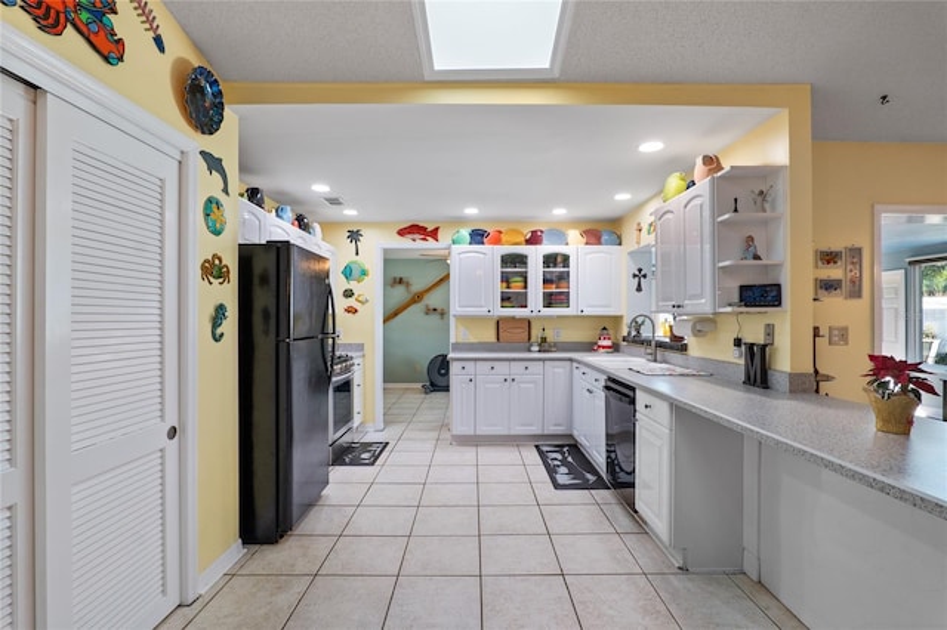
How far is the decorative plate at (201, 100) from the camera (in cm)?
202.3
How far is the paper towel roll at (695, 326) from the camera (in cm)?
315.0
